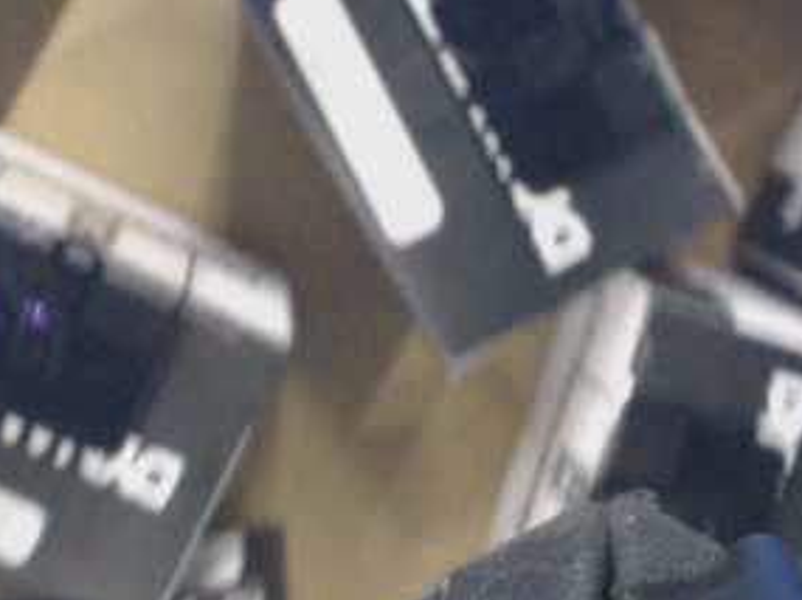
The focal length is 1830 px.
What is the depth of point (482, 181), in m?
0.249
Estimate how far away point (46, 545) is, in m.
0.257
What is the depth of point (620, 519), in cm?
14.8
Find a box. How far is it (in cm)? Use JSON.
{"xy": [488, 85], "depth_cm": 24.5}
